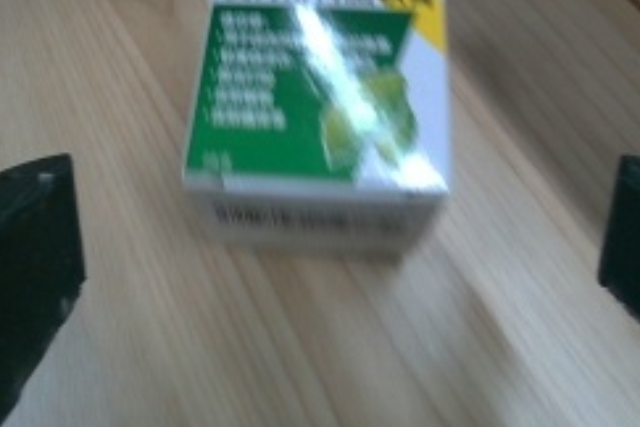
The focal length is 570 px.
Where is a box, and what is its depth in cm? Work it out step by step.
Pixel: (314, 172)
Edges: (199, 79), (446, 87)
Apparent size = sqrt((446 - 199)**2 + (87 - 79)**2) = 247 px
True size ~ 5.3 cm
Distance from the camera = focal length * true size / apparent size = 570 * 5.3 / 247 = 12.2 cm
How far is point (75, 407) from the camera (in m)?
0.13
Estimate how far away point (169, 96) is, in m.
0.16
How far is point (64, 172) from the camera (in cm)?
8.1
